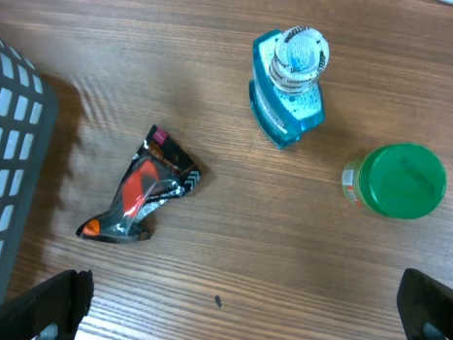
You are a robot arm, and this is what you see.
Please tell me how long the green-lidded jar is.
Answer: 9.1 cm
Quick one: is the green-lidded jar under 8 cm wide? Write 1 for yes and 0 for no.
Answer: 1
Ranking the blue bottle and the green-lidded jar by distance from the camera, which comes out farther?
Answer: the green-lidded jar
